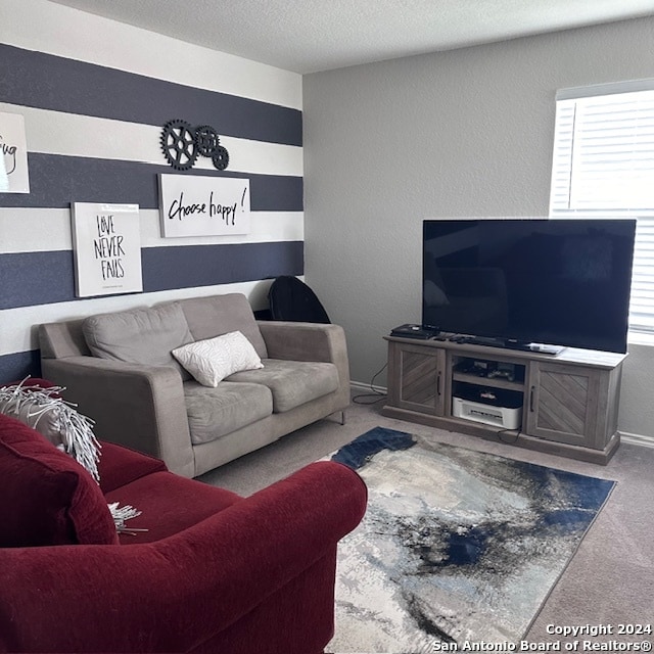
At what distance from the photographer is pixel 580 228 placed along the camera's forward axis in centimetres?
344

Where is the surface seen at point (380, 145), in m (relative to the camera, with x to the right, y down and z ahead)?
(0.39, -1.32, 4.51)

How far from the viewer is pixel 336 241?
4852 millimetres

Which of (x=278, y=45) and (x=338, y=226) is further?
(x=338, y=226)

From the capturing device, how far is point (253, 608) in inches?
54.9

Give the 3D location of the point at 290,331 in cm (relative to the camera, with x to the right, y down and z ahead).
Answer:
(-24, 3, 405)

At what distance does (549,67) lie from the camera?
3754 mm

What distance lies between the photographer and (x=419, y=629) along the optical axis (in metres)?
2.05

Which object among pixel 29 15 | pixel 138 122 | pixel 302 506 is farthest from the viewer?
pixel 138 122

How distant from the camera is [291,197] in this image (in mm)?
4867

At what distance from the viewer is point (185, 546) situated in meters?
1.24

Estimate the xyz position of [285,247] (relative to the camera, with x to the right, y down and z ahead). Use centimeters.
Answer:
(-33, -62, 485)

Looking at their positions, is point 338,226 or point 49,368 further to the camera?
point 338,226

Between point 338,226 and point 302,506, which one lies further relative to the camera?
point 338,226

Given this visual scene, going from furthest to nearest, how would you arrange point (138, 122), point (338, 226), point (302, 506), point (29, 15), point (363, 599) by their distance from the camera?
point (338, 226)
point (138, 122)
point (29, 15)
point (363, 599)
point (302, 506)

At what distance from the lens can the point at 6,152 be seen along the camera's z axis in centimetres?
301

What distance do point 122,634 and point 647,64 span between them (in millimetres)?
3761

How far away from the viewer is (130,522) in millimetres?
1839

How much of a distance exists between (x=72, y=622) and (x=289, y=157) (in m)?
4.20

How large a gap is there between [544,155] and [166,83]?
2.38 metres

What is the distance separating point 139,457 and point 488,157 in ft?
9.74

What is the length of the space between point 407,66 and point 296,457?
109 inches

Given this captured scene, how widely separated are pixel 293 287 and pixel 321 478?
3234 millimetres
